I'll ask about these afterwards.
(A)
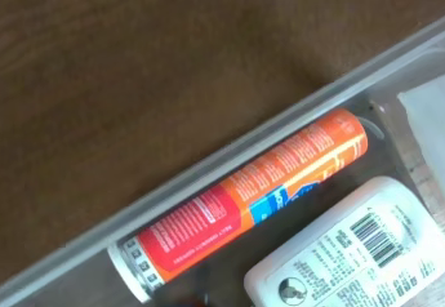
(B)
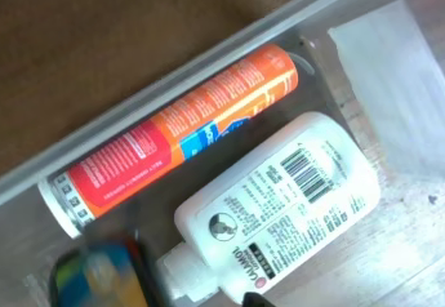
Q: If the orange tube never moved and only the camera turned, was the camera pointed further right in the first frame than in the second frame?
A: no
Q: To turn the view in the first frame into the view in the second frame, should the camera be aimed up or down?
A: down
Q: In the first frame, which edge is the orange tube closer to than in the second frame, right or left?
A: right
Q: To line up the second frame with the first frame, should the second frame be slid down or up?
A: down
